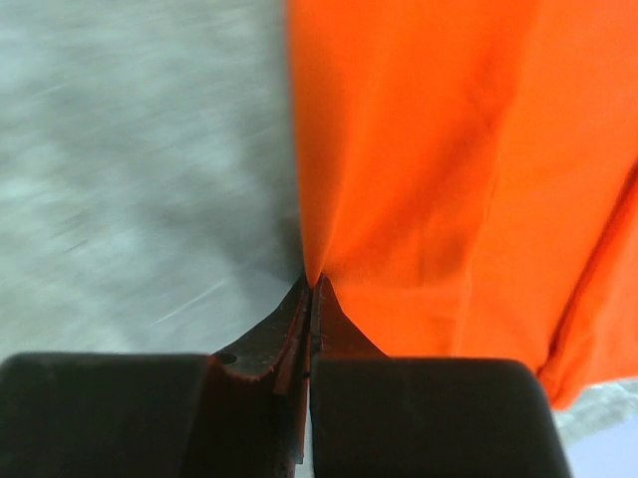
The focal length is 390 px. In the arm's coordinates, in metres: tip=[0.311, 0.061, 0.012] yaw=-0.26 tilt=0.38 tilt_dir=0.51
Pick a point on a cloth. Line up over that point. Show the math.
Cloth: at (466, 128)
Where the gripper would land: (311, 280)
Error right in the image ~ 0.055 m
Error up in the image ~ 0.054 m
Image right, in the arm's axes = (cos(yaw), sin(yaw)) = (cos(-0.26), sin(-0.26)) = (0.966, -0.257)
Image up, in the arm's axes = (-sin(yaw), cos(yaw)) = (0.257, 0.966)
Move = error right * image right + error up * image up = 0.055 * (0.966, -0.257) + 0.054 * (0.257, 0.966) = (0.067, 0.038) m
Target = tip + move = (0.311, 0.061) + (0.067, 0.038) = (0.378, 0.099) m
Distance to move = sqrt(0.067**2 + 0.038**2) = 0.077 m
Lined up before the move (within 0.02 m)? 0.077 >= 0.02, so no
